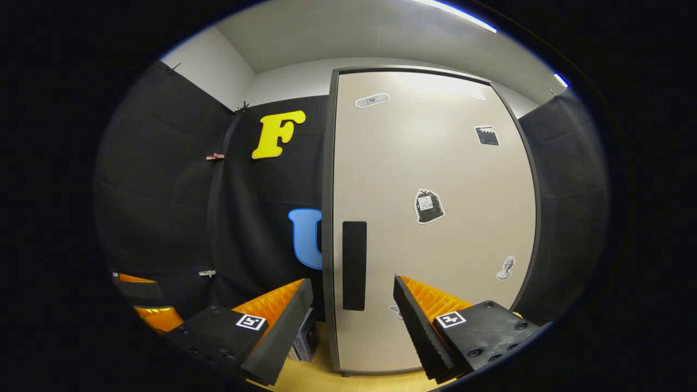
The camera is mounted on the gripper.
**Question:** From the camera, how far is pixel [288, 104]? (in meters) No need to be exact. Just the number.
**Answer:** 0.79

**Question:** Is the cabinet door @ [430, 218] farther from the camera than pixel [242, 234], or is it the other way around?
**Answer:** pixel [242, 234]

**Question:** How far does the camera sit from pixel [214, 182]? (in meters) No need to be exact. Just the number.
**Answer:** 0.71

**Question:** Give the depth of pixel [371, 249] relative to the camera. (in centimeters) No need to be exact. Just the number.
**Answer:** 23

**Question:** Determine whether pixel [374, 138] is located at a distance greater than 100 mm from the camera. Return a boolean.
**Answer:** true

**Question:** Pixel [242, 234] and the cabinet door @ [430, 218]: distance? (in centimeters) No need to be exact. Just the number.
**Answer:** 78

